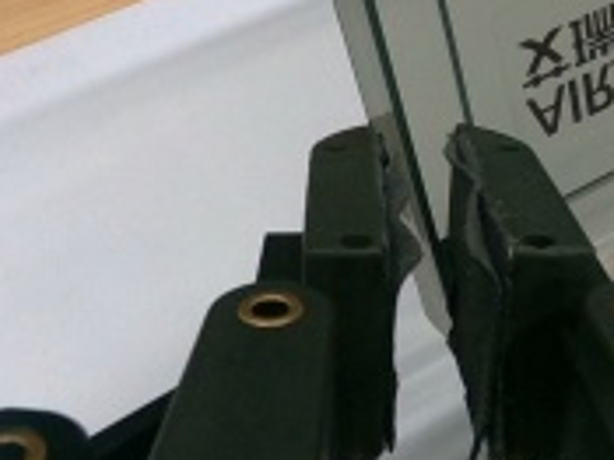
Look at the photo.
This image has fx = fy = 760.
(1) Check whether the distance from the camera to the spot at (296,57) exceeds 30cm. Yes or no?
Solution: No.
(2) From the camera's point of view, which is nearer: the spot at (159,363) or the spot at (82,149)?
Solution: The spot at (159,363).
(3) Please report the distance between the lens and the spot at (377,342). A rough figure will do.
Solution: About 8cm.
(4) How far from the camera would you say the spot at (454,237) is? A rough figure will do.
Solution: About 10cm.
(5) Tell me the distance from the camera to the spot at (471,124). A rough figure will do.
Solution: About 10cm.
